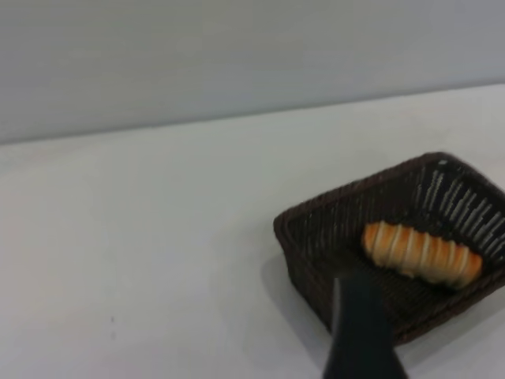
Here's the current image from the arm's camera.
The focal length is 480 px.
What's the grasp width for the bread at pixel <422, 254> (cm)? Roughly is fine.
Close to 6 cm.
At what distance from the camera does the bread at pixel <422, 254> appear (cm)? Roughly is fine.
Somewhere near 60 cm.
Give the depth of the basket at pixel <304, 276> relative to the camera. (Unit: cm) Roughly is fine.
Its depth is about 54 cm.
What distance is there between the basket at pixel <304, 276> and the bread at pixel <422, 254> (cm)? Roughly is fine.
~16 cm
